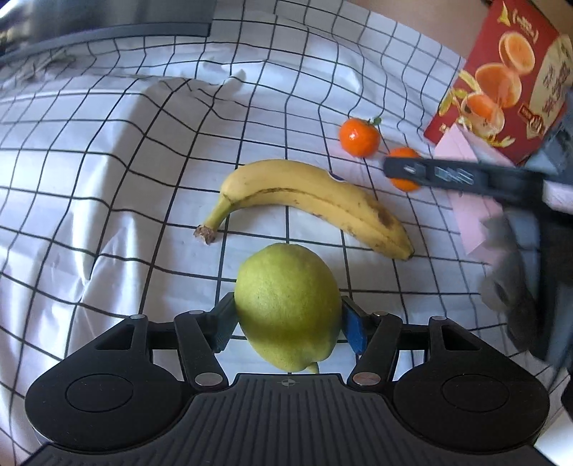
how far away is the spot at pixel [231, 41] from the camera in this shot
(A) 30 centimetres
(B) 133 centimetres
(C) 63 centimetres
Answer:
(A) 30 centimetres
Is the spot at pixel [73, 342] at a shallower depth than the spot at pixel [187, 262]?
(A) Yes
(B) No
Answer:
(A) Yes
Would you say the spot at pixel [363, 376] or the spot at pixel [92, 55] is farther from the camera?
(A) the spot at pixel [92, 55]
(B) the spot at pixel [363, 376]
Answer:
(A) the spot at pixel [92, 55]
The spot at pixel [231, 41] to the spot at pixel [363, 376], how far?
(A) 130 centimetres
(B) 88 centimetres
(C) 60 centimetres
(D) 40 centimetres
Answer:
(D) 40 centimetres
How far off is the spot at pixel [231, 432] from whoever took this picture?
(A) 2 centimetres
(B) 8 centimetres
(C) 4 centimetres
(D) 17 centimetres
Answer:
(C) 4 centimetres
